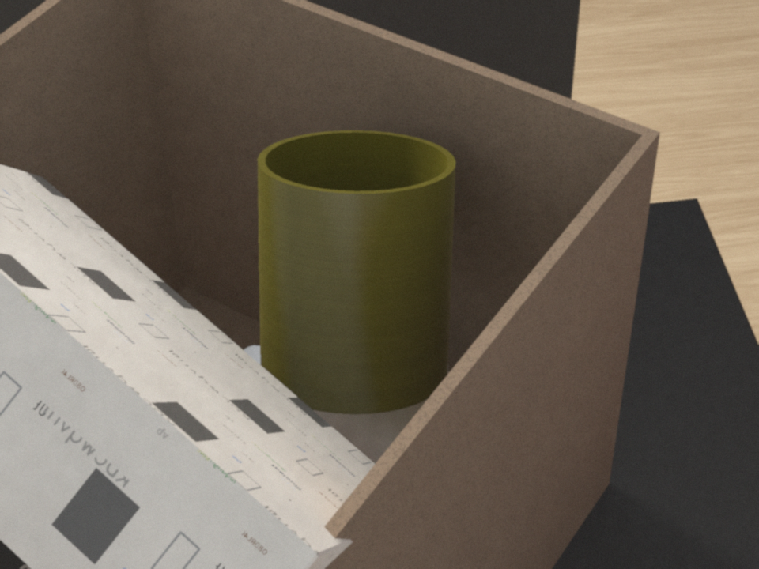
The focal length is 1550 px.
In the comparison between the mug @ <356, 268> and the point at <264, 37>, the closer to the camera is the mug @ <356, 268>.
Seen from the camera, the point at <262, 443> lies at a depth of 19.9 in.
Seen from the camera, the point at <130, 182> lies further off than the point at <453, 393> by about 10.0 in.
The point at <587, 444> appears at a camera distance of 27.0 in.
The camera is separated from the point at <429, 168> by 25.1 in.
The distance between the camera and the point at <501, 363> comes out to 21.2 in.
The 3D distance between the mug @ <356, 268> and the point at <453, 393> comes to 3.9 in.
